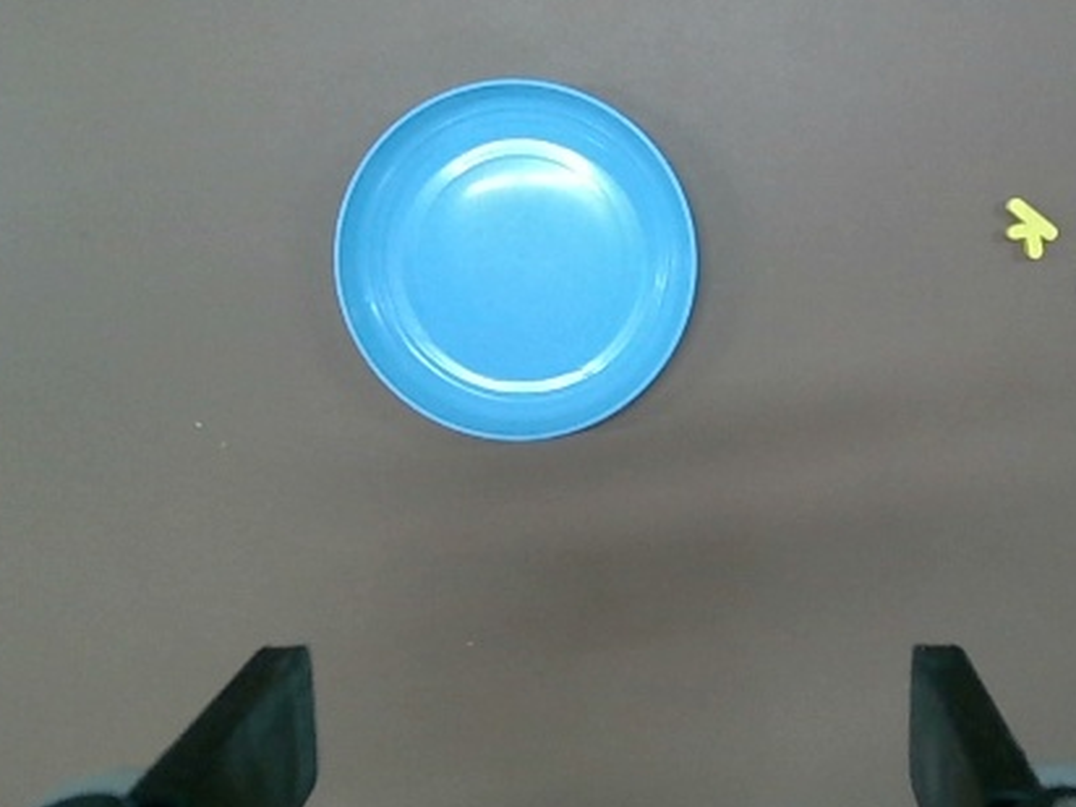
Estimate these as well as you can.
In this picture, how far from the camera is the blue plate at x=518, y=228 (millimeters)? 567 millimeters
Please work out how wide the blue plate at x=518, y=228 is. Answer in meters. 0.20 meters
